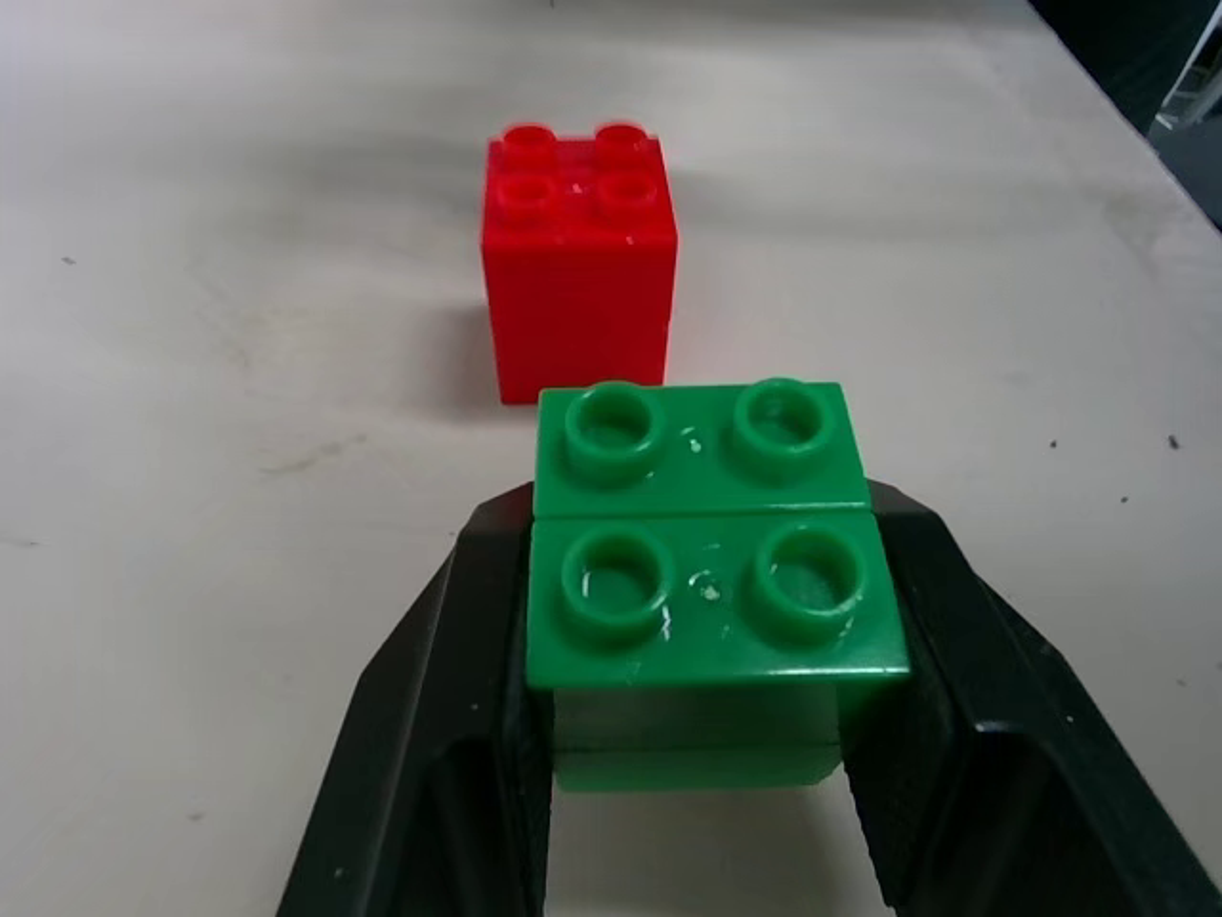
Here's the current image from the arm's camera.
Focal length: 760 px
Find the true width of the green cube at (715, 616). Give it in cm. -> 3.3 centimetres
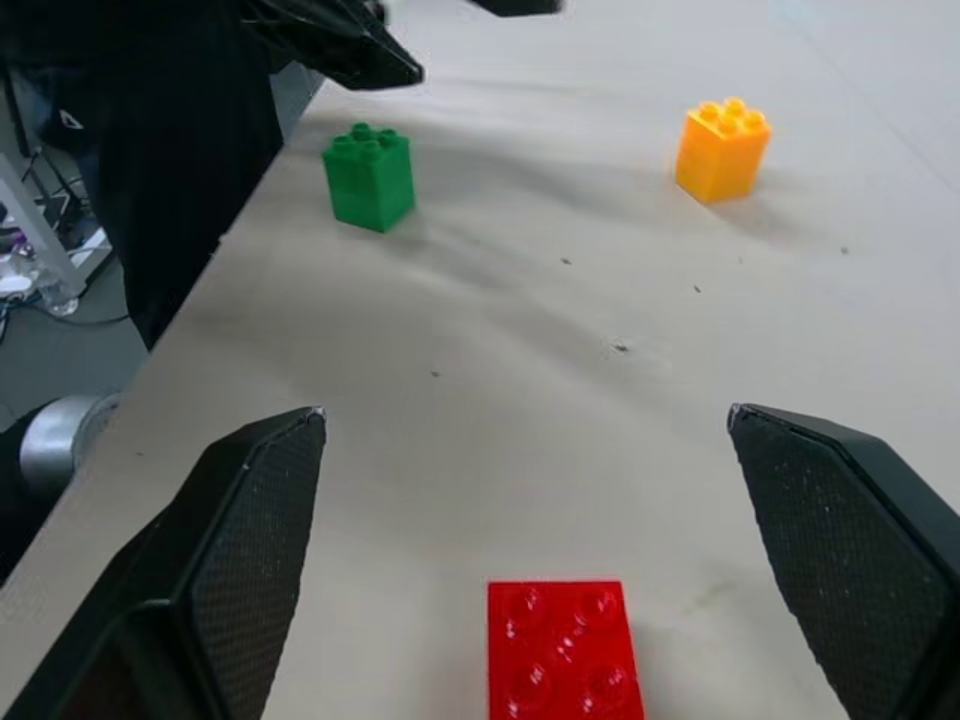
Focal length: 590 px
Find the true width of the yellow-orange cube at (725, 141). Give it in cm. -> 4.1 centimetres
